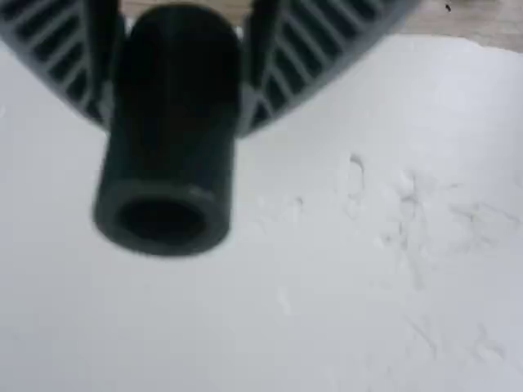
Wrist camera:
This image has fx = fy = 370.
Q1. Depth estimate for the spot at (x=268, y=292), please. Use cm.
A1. 23.8 cm.

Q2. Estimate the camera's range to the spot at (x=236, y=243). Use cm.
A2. 23.3 cm.

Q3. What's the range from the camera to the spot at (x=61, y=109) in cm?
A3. 22.0 cm.

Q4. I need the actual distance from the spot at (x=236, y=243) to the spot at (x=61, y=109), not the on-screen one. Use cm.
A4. 13.1 cm.

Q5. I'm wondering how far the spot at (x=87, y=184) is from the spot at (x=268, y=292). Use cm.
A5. 13.0 cm.

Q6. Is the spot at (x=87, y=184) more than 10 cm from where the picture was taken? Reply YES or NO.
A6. YES.

